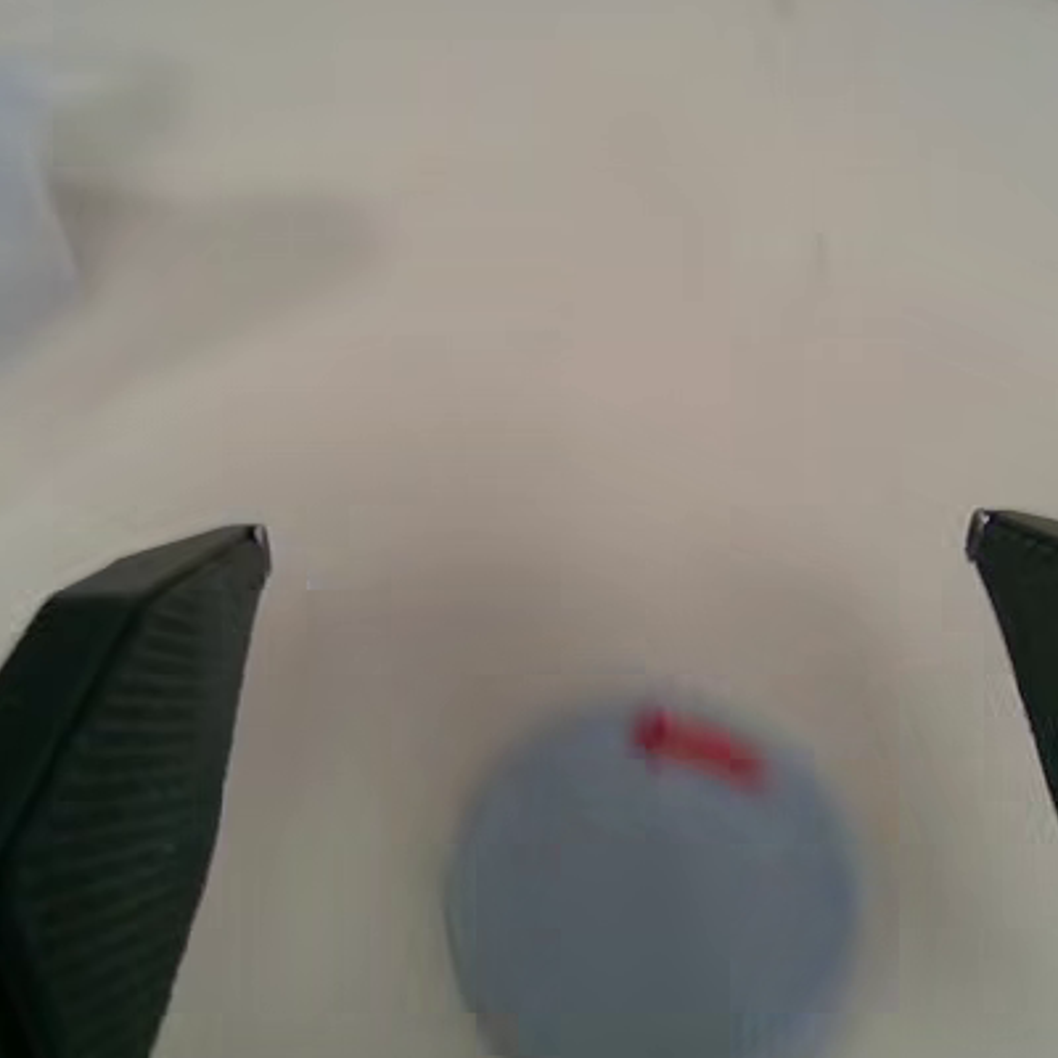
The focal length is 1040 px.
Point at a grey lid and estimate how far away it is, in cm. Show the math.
Location: (580, 977)
Edge pixels: (448, 900), (853, 900)
Size in pixels = 853 - 448 = 405 px
Real size: about 5.0 cm
Depth = focal length * real size / size in pixels = 1040 * 5.0 / 405 = 12.8 cm
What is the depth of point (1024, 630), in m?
0.093
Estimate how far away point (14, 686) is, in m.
0.066
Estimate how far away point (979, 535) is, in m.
0.101
